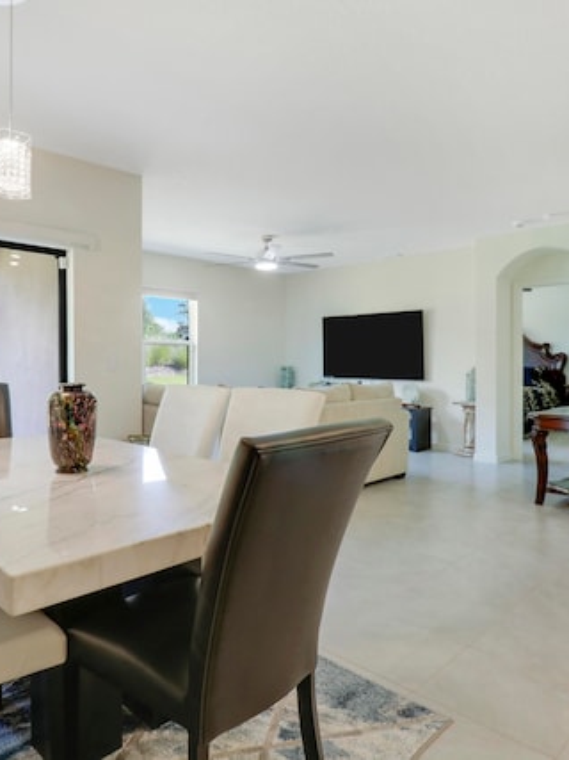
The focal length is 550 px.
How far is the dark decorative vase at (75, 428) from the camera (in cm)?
173.0
